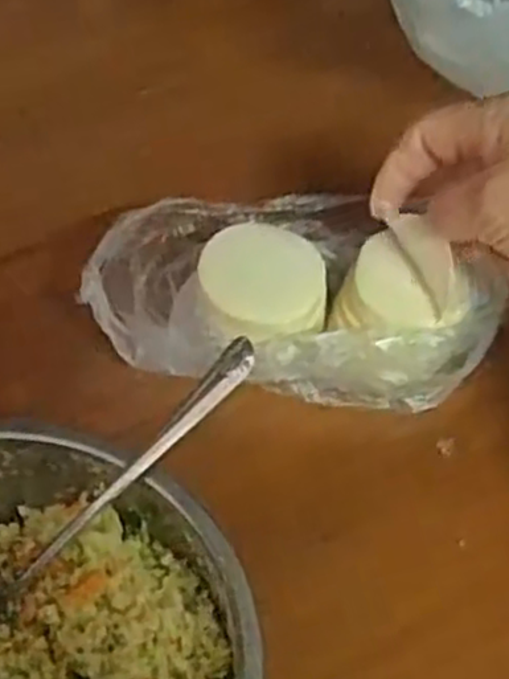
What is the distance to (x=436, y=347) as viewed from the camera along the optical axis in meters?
0.423

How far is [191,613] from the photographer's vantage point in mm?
313

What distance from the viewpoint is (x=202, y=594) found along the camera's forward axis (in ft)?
1.055

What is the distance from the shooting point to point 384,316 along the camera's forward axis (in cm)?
41.9

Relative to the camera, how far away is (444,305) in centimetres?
42.0

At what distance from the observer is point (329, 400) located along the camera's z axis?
434 millimetres

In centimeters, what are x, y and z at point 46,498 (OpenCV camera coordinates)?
(-8.5, 6.6, 36.6)

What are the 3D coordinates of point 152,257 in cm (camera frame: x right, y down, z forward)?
(-5.2, -4.0, 47.3)

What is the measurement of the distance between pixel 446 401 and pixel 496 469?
44 millimetres

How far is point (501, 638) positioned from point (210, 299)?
0.659 feet

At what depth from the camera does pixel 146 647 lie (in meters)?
0.303

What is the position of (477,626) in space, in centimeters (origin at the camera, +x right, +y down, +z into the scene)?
(9.7, 12.4, 37.4)

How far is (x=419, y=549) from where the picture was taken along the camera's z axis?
39.7cm

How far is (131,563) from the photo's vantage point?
1.059 feet

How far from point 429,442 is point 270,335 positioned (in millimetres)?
92
